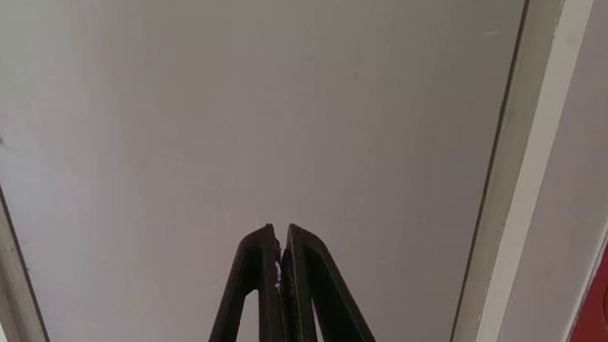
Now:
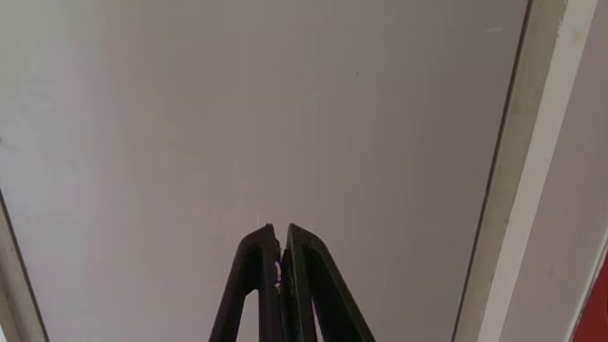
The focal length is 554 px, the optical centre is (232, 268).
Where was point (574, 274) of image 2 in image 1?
[571, 274]
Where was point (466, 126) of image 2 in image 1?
[463, 128]
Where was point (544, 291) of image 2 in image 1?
[541, 291]
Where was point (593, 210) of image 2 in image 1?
[589, 211]
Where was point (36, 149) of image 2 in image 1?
[37, 151]
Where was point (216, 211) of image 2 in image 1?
[216, 212]
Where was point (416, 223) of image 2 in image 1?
[415, 224]
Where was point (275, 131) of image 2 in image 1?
[274, 133]
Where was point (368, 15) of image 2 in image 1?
[366, 18]
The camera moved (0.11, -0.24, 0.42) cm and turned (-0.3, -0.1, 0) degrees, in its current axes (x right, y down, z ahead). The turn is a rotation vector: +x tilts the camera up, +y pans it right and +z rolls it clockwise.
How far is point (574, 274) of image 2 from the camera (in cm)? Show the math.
Same point in image 1: (571, 274)
Lens distortion: small
Without the rotation = (571, 274) rotated by (0.3, 0.1, 0) degrees = (572, 271)
Shift in y = 271 - 274 = -3 px, too small to triangulate
Depth by eye ≈ 60.8 cm
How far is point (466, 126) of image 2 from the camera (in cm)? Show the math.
Same point in image 1: (463, 128)
Lens distortion: small
Without the rotation = (463, 128) rotated by (0.3, 0.1, 0) degrees = (464, 125)
Shift in x = 464 - 466 = -2 px, too small to triangulate
Depth by eye ≈ 54.8 cm
